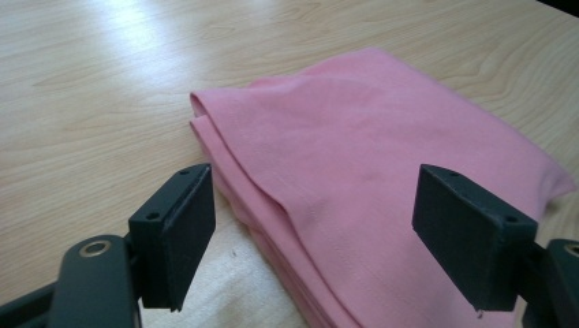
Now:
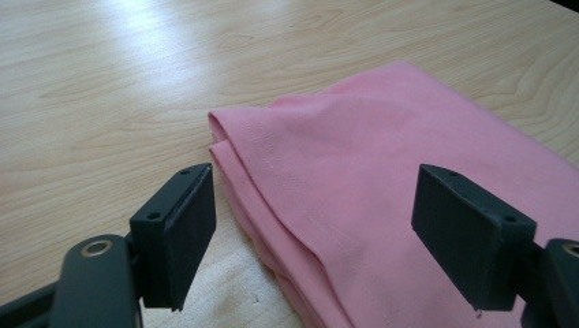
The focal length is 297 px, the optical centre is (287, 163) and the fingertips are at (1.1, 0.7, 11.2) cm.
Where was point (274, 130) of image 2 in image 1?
[249, 106]
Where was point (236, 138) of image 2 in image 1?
[214, 113]
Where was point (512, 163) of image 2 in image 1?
[463, 129]
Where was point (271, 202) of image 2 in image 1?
[244, 166]
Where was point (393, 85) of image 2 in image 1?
[363, 67]
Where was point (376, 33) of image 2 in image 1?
[351, 23]
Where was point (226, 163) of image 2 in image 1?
[204, 134]
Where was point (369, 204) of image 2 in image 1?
[334, 167]
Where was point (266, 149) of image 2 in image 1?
[242, 122]
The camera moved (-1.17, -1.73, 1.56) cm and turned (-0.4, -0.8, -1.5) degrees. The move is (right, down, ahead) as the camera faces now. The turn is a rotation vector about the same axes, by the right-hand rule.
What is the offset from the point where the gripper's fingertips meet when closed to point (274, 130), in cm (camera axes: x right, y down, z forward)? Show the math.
Same point in image 1: (249, 106)
Lens distortion: small
Without the rotation = (249, 106) rotated by (0.4, 0.8, 1.5) degrees = (255, 103)
Parallax in y = 103 − 130 = -27 px
Pixels from centre = 103 − 163 = -60 px
Depth = (focal length × move down − pixels from centre × move ahead) ÷ parallax = (297 × (-1.73) − (-60) × 1.56) ÷ (-27) = (-513.81 − (-93.6)) ÷ (-27) = -420.21 ÷ (-27) = 15.6 cm
Right of the camera = (x − centre x) × depth ÷ focal length = (274 − 287) × 15.6 ÷ 297 = -0.7 cm
Down from the camera = (y − centre y) × depth ÷ focal length = (130 − 163) × 15.6 ÷ 297 = -1.7 cm
From the fingertips = (right, down, depth) − fingertips = (-0.7, -1.7, 15.6) − (1.1, 0.7, 11.2) = (-1.8, -2.4, 4.4) cm
Between the fingers? no
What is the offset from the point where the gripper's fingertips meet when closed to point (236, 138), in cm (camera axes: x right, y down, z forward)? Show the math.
Same point in image 1: (214, 113)
Lens distortion: small
Without the rotation = (214, 113) rotated by (0.4, 0.8, 1.5) degrees = (220, 109)
Parallax in y = 109 − 138 = -29 px
Pixels from centre = 109 − 163 = -54 px
Depth = (focal length × move down − pixels from centre × move ahead) ÷ parallax = (297 × (-1.73) − (-54) × 1.56) ÷ (-29) = (-513.81 − (-84.24)) ÷ (-29) = -429.57 ÷ (-29) = 14.8 cm
Right of the camera = (x − centre x) × depth ÷ focal length = (236 − 287) × 14.8 ÷ 297 = -2.5 cm
Down from the camera = (y − centre y) × depth ÷ focal length = (138 − 163) × 14.8 ÷ 297 = -1.2 cm
From the fingertips = (right, down, depth) − fingertips = (-2.5, -1.2, 14.8) − (1.1, 0.7, 11.2) = (-3.6, -1.9, 3.6) cm
Between the fingers? no
